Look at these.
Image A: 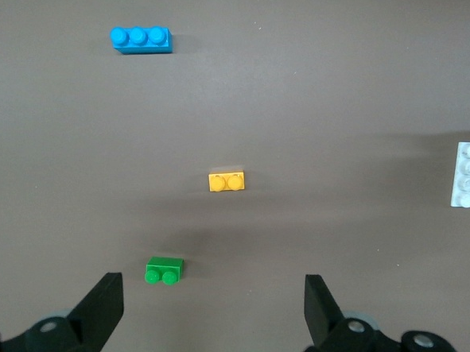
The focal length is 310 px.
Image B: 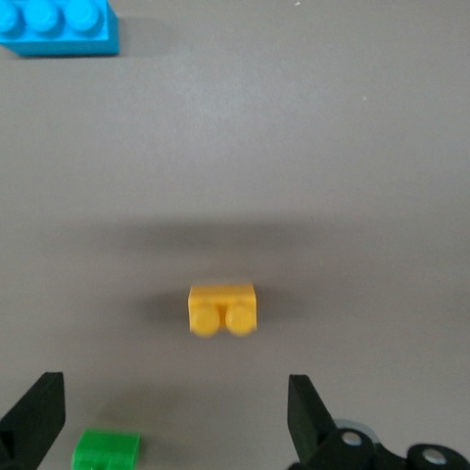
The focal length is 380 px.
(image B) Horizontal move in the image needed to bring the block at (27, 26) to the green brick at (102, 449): right.
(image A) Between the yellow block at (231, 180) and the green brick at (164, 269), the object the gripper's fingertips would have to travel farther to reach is the green brick.
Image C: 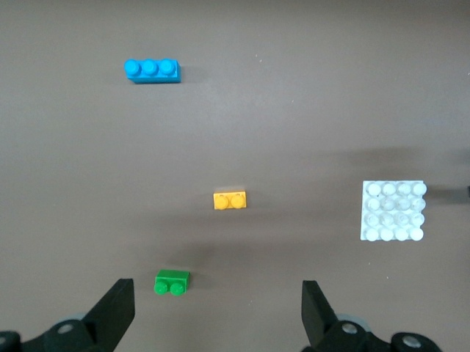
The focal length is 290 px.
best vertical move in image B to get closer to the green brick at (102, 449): down
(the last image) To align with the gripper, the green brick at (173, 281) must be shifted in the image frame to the right.
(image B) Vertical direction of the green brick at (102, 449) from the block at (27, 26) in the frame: down
